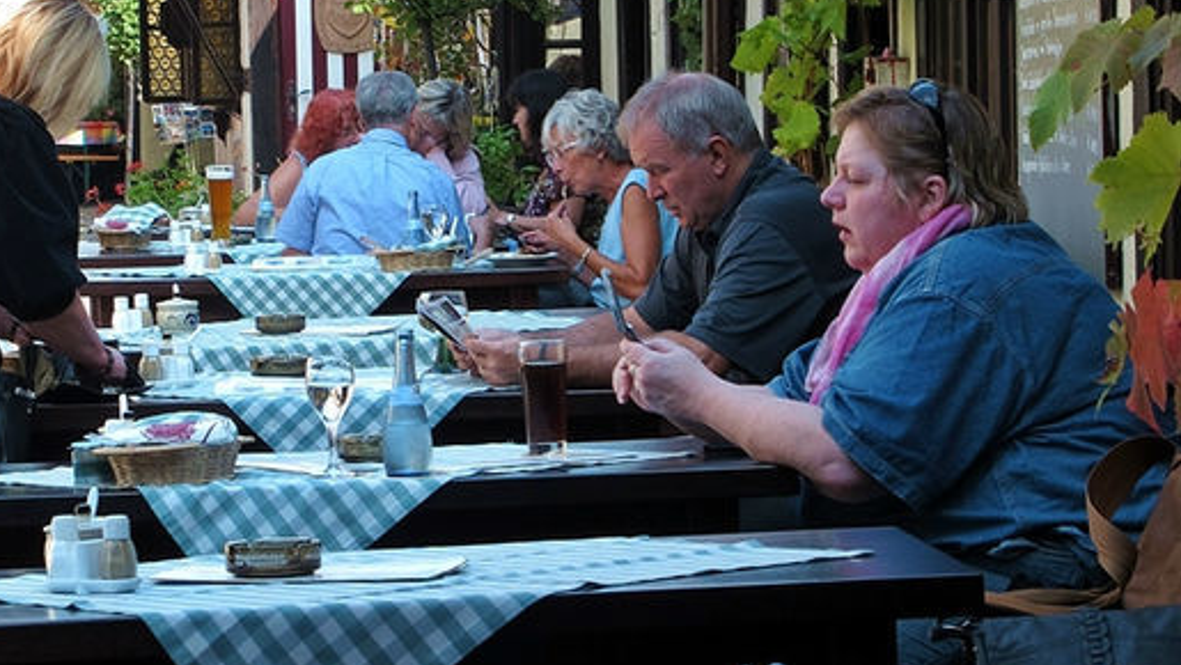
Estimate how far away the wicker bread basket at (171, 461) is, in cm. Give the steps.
Edge pixels: (108, 467), (238, 460)
Physical size ~ 19.5 cm
Size in the image = sqrt((238 - 108)**2 + (467 - 460)**2) = 130 px
Focal length ~ 3220 px
Depth = focal length * physical size / size in the image = 3220 * 19.5 / 130 = 483.0 cm
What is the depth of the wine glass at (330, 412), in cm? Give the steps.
Edge pixels: (346, 364), (328, 469)
Physical size ~ 18.4 cm
Size in the image = sqrt((346 - 328)**2 + (469 - 364)**2) = 107 px
Depth = focal length * physical size / size in the image = 3220 * 18.4 / 107 = 553.7 cm
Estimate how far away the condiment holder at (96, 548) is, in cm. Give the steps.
Edge pixels: (44, 548), (135, 548)
Physical size ~ 11.8 cm
Size in the image = 135 - 44 = 91 px
Depth = focal length * physical size / size in the image = 3220 * 11.8 / 91 = 417.5 cm
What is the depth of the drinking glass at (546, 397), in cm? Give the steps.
Edge pixels: (543, 339), (544, 456)
Physical size ~ 19.1 cm
Size in the image = sqrt((544 - 543)**2 + (456 - 339)**2) = 117 px
Depth = focal length * physical size / size in the image = 3220 * 19.1 / 117 = 525.7 cm
